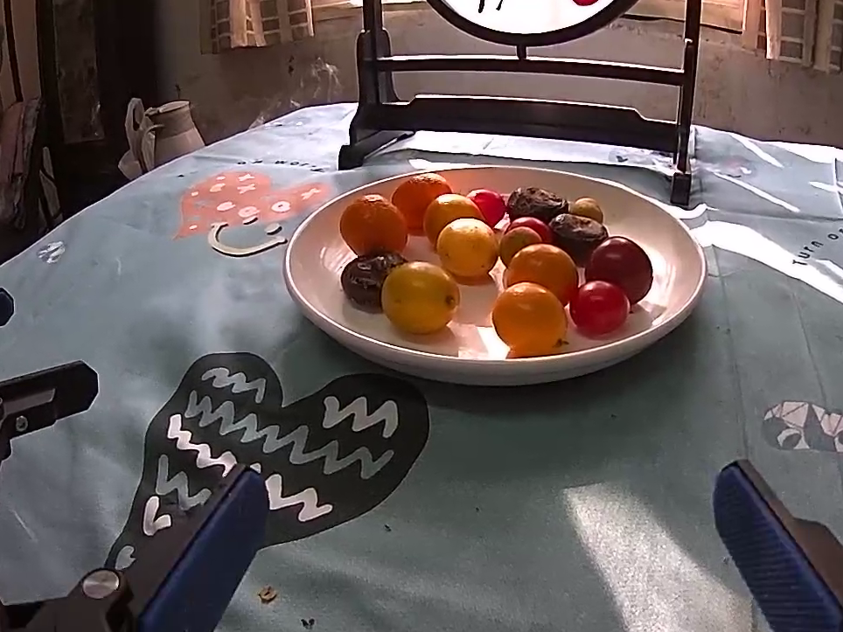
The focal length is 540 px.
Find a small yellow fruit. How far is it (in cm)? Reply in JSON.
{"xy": [416, 295], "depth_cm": 26.4}
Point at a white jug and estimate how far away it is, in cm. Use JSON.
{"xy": [163, 133], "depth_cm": 93.9}
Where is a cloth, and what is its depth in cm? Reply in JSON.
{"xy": [519, 614], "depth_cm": 15.7}
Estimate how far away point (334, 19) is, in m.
1.143
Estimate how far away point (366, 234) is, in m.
0.321
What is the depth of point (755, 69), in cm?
94.1
